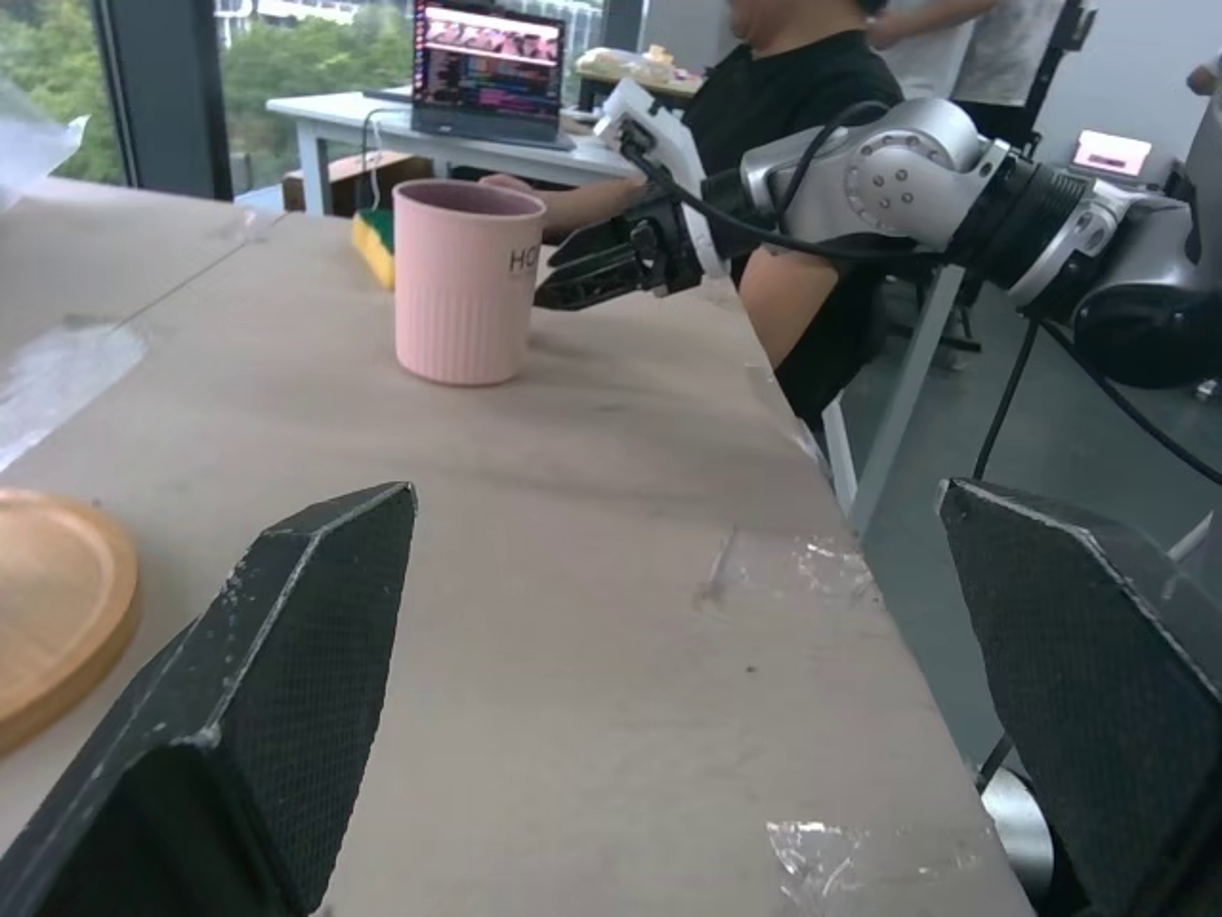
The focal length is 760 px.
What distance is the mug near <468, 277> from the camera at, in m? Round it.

0.36

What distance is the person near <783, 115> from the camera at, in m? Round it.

0.87

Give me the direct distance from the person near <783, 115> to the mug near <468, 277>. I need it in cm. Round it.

65

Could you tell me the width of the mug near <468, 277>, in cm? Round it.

7

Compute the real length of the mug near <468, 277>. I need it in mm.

109

